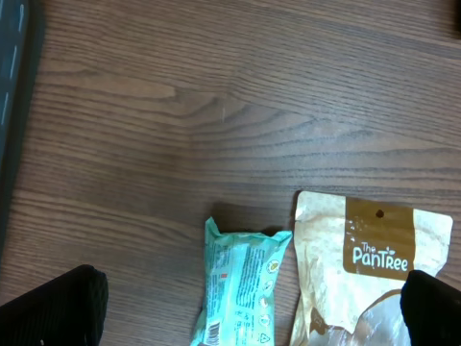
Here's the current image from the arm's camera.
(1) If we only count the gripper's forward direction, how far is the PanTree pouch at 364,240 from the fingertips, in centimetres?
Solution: 15.0 centimetres
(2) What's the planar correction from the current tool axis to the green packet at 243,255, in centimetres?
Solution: 0.7 centimetres left and 10.8 centimetres down
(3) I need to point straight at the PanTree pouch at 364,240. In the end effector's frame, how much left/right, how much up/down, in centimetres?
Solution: 10.0 centimetres right and 10.2 centimetres down
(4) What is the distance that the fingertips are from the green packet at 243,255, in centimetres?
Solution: 17.6 centimetres
